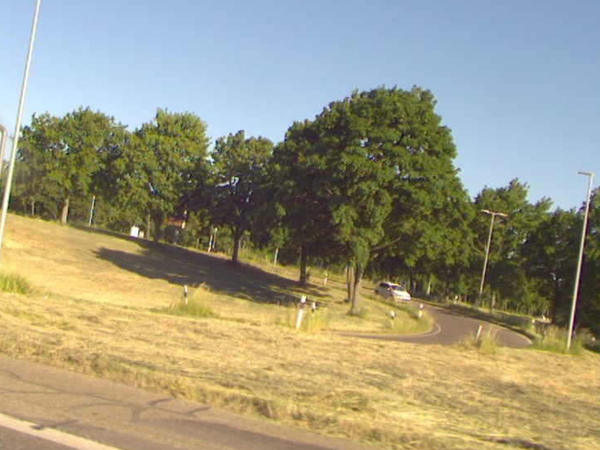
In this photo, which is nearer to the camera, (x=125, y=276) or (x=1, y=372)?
(x=1, y=372)

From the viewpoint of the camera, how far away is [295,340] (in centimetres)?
2339

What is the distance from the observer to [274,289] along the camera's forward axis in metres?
68.4

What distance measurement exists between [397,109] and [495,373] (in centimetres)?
2556

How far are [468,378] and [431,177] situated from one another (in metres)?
27.0

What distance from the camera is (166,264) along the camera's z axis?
72.9 m

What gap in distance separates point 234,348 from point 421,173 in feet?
102

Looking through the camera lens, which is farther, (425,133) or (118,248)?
(118,248)

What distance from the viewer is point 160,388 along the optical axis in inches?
328

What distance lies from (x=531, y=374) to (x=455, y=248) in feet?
73.1

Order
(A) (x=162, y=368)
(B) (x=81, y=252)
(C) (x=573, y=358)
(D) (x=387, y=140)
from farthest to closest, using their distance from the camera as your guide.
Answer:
(B) (x=81, y=252), (D) (x=387, y=140), (C) (x=573, y=358), (A) (x=162, y=368)

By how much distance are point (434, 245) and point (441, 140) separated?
6466 mm

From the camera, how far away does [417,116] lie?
49.9 meters

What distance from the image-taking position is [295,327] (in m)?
25.8

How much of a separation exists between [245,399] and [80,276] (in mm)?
44598

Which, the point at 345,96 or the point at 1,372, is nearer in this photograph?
the point at 1,372

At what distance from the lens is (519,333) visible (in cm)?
5652

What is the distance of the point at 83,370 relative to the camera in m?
8.73

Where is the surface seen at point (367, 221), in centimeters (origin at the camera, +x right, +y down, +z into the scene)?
(390, -20, 5004)

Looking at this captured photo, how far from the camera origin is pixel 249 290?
206 feet

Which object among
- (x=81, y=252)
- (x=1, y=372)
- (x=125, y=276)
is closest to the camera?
(x=1, y=372)

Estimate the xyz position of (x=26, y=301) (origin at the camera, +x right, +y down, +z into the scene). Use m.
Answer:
(-6.72, 1.80, 19.24)

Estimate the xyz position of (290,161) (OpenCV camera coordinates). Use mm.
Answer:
(-691, -3867, 52357)
